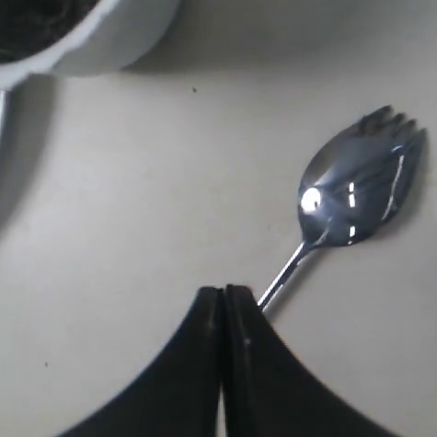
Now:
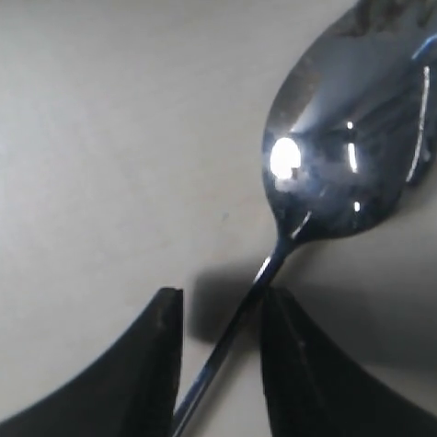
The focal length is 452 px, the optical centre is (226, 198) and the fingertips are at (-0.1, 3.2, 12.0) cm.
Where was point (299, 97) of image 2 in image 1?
[322, 166]
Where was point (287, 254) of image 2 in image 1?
[306, 253]
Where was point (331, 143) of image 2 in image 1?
[339, 193]
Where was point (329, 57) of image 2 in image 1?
[344, 146]
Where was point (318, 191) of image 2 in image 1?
[328, 217]
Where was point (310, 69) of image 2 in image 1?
[331, 152]
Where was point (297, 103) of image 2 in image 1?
[321, 169]
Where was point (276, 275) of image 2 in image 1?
[298, 266]
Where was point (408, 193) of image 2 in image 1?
[382, 226]
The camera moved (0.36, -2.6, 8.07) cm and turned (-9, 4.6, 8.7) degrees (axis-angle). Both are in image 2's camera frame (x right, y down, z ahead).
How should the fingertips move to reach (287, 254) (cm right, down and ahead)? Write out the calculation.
In image 1: (306, 253)
Lens distortion: small
With the camera's turn undone = (306, 253) rotated by (9, -4.6, -8.7) degrees = (271, 172)
Shift in y = 172 − 254 = -82 px
Pixels from centre = 172 − 198 = -26 px
Depth = (focal length × move down − pixels from centre × move ahead) / shift = (452 × (-2.6) − (-26) × 8.07) / (-82) = (-1175.2 − (-209.82)) / (-82) = -965.38 / (-82) = 11.8 cm
Right of the camera = (x − centre x) × depth / focal length = (287 − 226) × 11.8 / 452 = 1.6 cm
Down from the camera = (y − centre y) × depth / focal length = (254 − 198) × 11.8 / 452 = 1.5 cm
From the fingertips = (right, down, depth) − fingertips = (1.6, 1.5, 11.8) − (-0.1, 3.2, 12.0) = (1.7, -1.7, -0.2) cm
If I closed now, would that point be between the fingertips? maybe
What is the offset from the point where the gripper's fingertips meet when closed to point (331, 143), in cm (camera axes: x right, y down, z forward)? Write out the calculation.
In image 1: (339, 193)
Lens distortion: small
With the camera's turn undone = (339, 193) rotated by (9, -4.6, -8.7) degrees = (295, 108)
Shift in x = 295 − 331 = -36 px
Pixels from centre = 295 − 226 = 69 px
Depth = (focal length × move right − pixels from centre × move ahead) / shift = (452 × 0.36 − 69 × 8.07) / (-36) = (162.72 − 556.83) / (-36) = -394.11 / (-36) = 10.9 cm
Right of the camera = (x − centre x) × depth / focal length = (331 − 226) × 10.9 / 452 = 2.5 cm
Down from the camera = (y − centre y) × depth / focal length = (143 − 198) × 10.9 / 452 = -1.3 cm
From the fingertips = (right, down, depth) − fingertips = (2.5, -1.3, 10.9) − (-0.1, 3.2, 12.0) = (2.6, -4.5, -1.1) cm
If I closed now, would that point be between the fingertips? no
